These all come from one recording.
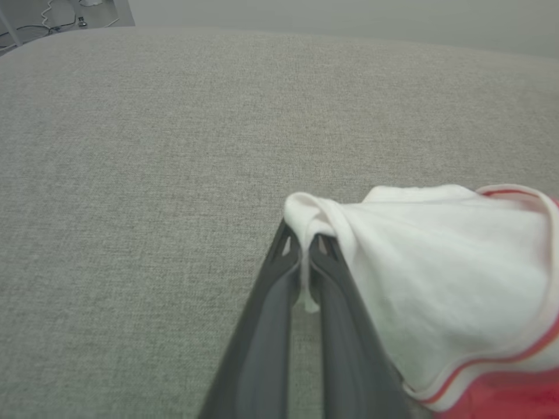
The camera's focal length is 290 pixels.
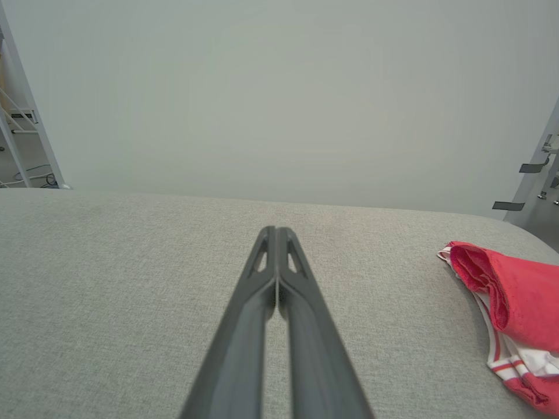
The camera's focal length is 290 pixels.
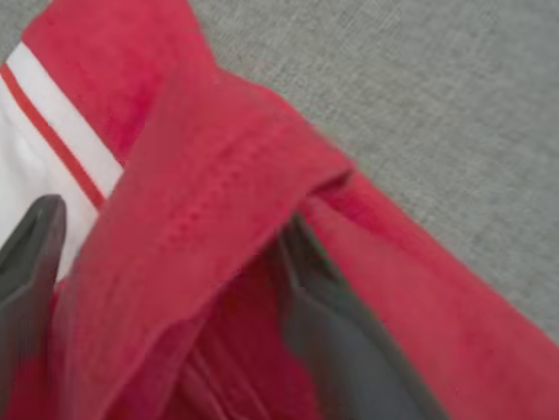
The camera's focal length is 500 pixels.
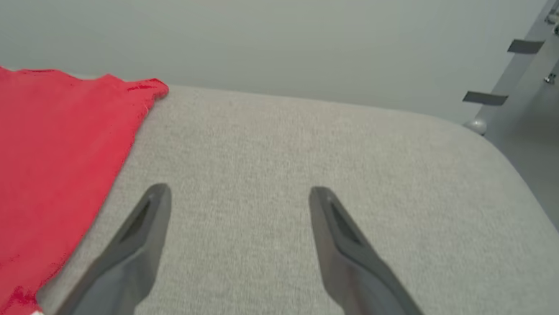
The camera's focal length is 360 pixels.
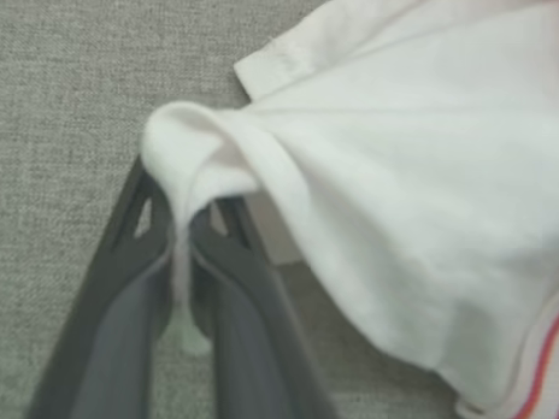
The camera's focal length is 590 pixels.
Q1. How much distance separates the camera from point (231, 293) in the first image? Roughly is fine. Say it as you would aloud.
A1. Thirteen centimetres.

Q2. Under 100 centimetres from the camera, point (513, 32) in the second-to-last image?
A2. Yes.

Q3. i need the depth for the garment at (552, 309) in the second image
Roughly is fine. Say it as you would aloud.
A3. Twenty-four centimetres.

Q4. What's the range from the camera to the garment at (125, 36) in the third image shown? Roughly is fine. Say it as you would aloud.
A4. Thirteen centimetres.

